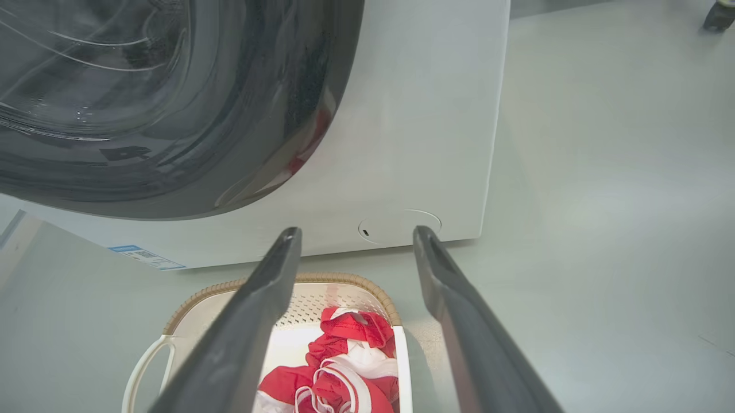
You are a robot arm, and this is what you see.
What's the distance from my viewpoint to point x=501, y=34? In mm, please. 182
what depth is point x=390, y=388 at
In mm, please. 293
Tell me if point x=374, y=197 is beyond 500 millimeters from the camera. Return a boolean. False
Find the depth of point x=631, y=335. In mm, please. 325
